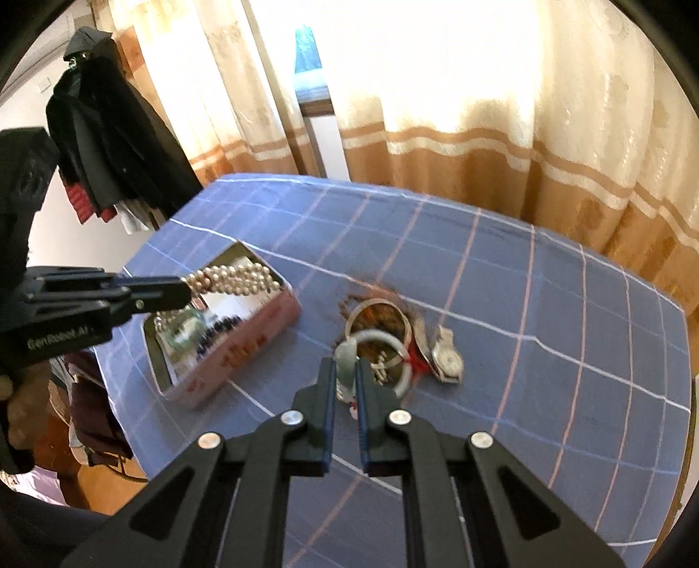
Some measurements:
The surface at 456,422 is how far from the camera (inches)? ~8.1 in
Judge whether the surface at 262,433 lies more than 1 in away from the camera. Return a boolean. True
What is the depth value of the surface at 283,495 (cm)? ~4.9 cm
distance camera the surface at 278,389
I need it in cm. ~26.4 cm
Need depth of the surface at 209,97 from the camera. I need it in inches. ~29.1 in
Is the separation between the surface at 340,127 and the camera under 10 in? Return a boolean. False
